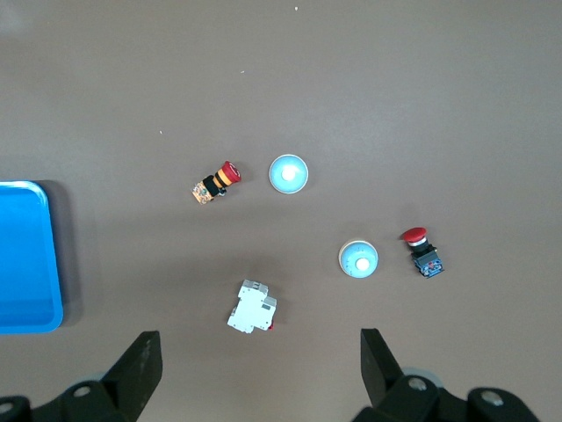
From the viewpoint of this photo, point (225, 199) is 22.6 in away.
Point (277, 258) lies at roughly 23.0 in from the camera.
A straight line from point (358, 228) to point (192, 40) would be 16.1 in long.
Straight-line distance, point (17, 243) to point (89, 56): 13.6 in.
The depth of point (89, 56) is 21.7 in.
